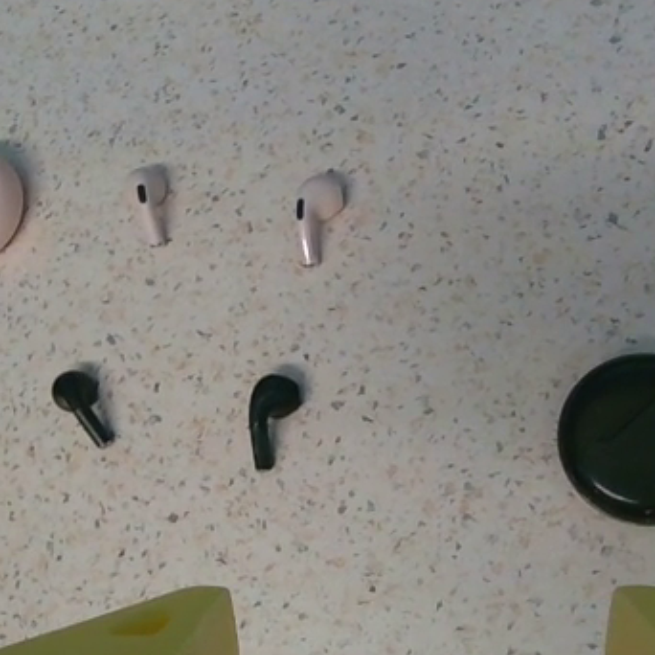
Q: How far off is the lid located at x=646, y=424 from the hand's fingertips?
Options: 13.6 centimetres | 19.1 centimetres | 9.7 centimetres
A: 13.6 centimetres
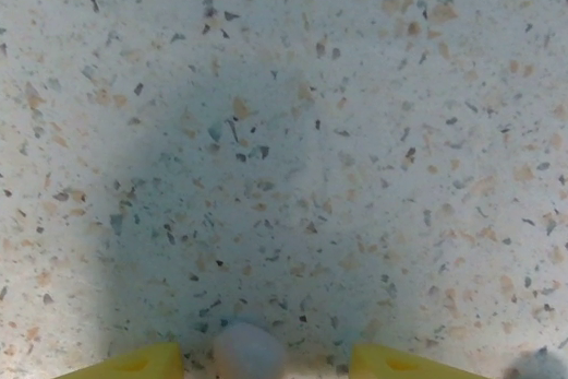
Q: How far off is the pale earbud located at x=250, y=357 from the hand's fingertips (cm)?
A: 0.6 centimetres
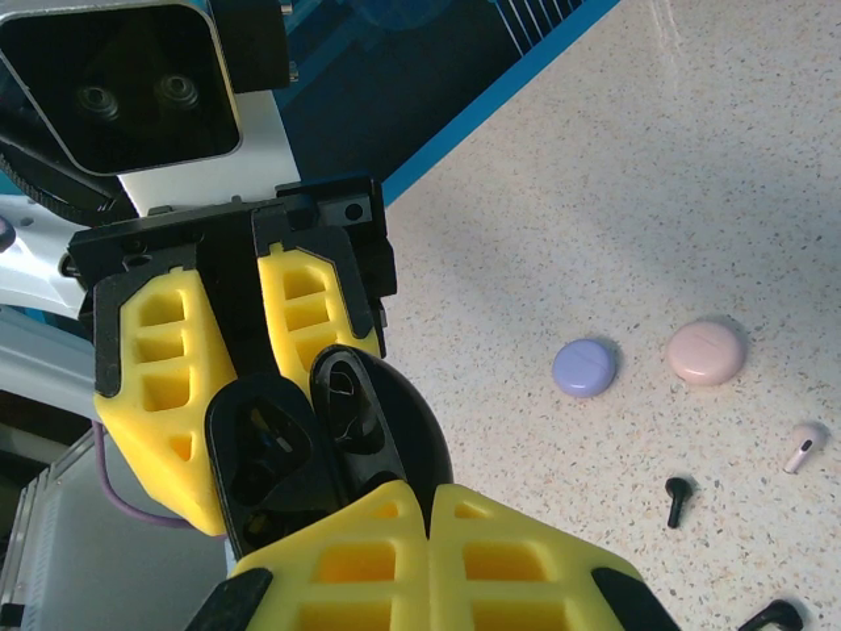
Q: How far off is the black earbud located at x=678, y=489 from the hand's fingertips?
Options: 92.8 centimetres | 161.7 centimetres | 53.2 centimetres | 30.5 centimetres
A: 30.5 centimetres
